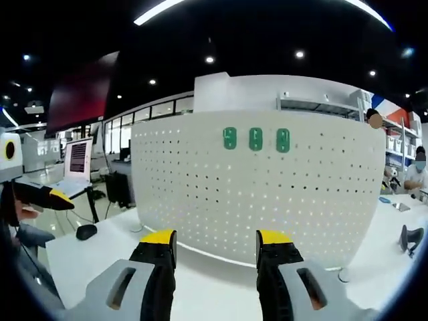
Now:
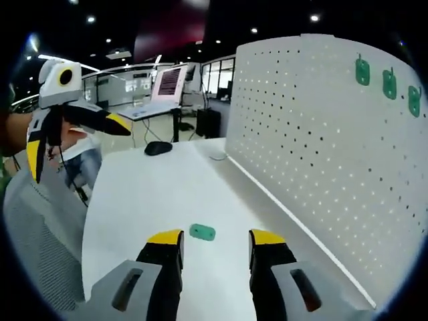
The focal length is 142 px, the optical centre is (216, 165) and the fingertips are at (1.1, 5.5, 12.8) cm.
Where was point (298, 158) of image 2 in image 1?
[204, 209]
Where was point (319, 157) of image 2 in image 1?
[219, 203]
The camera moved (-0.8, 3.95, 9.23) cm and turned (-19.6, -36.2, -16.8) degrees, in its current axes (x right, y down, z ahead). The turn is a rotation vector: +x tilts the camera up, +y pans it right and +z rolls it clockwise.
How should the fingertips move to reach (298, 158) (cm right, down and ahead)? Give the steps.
Match in image 1: (204, 209)
Lens distortion: too large to triangulate
Depth by eye ≈ 23.7 cm
Right of the camera ≈ 15.7 cm
Down from the camera ≈ -1.5 cm
Offset = (right, down, depth) - fingertips = (15.7, -1.5, 23.7) - (1.1, 5.5, 12.8) = (14.6, -7.0, 10.9) cm
Between the fingers? no
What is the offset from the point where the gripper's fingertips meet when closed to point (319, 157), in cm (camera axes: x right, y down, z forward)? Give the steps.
Match in image 1: (219, 203)
Lens distortion: too large to triangulate
Depth by eye ≈ 19.4 cm
Right of the camera ≈ 17.7 cm
Down from the camera ≈ -1.4 cm
Offset = (right, down, depth) - fingertips = (17.7, -1.4, 19.4) - (1.1, 5.5, 12.8) = (16.6, -6.9, 6.6) cm
Between the fingers? no
